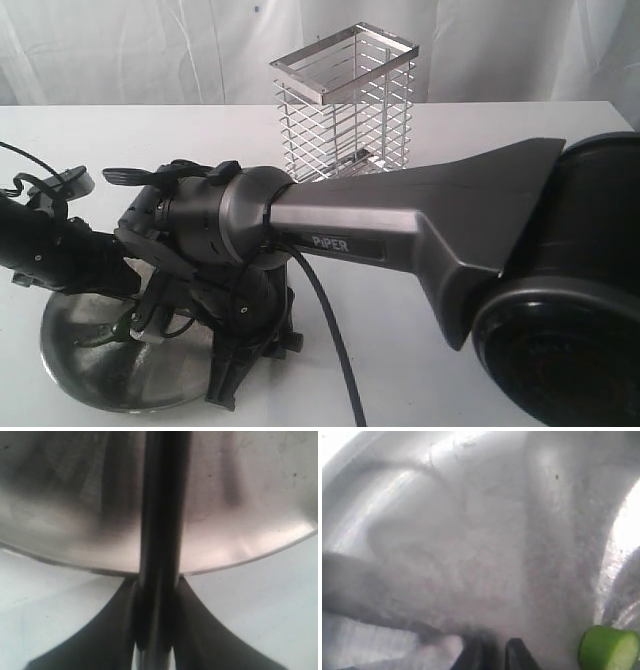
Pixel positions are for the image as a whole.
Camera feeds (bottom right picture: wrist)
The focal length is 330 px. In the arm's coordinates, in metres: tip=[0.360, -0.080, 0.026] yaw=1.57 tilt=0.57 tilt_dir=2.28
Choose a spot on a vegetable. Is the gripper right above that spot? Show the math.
Vegetable: pixel (608, 654)
Going straight down, the gripper lands at: (492, 661)
Offset right in the image ≈ 0.045 m
Offset up in the image ≈ 0.000 m
Image right, in the arm's axes = (cos(yaw), sin(yaw)) = (cos(1.57), sin(1.57)) = (0.001, 1.000)
Image up, in the arm's axes = (-sin(yaw), cos(yaw)) = (-1.000, 0.001)
Move = offset right × image right + offset up × image up = 0.045 × (0.001, 1.000) + 0.000 × (-1.000, 0.001) = (0.000, 0.045) m
Target = tip + move = (0.360, -0.080) + (0.000, 0.045) = (0.360, -0.035) m
Length of the move = √(0.000² + 0.045²) = 0.045 m
Lined up (within 0.02 m)? 0.045 ≥ 0.02, so no
